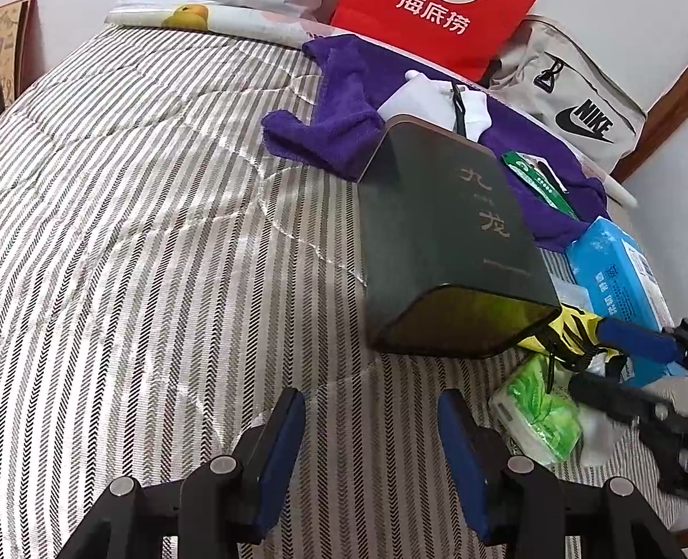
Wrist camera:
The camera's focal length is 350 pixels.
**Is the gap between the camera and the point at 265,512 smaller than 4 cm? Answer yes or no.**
no

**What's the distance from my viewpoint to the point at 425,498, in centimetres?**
Looks like 13.5 cm.

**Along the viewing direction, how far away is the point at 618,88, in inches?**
Approximately 15.9 in.

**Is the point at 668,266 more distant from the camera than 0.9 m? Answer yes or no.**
no

